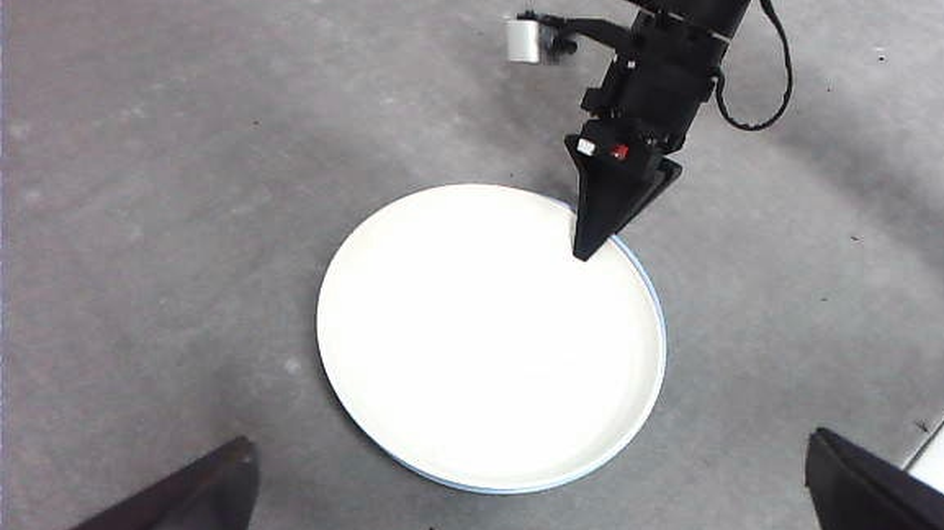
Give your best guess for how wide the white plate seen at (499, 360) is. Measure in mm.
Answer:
219 mm.
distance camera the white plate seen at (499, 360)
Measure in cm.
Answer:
46.3 cm.
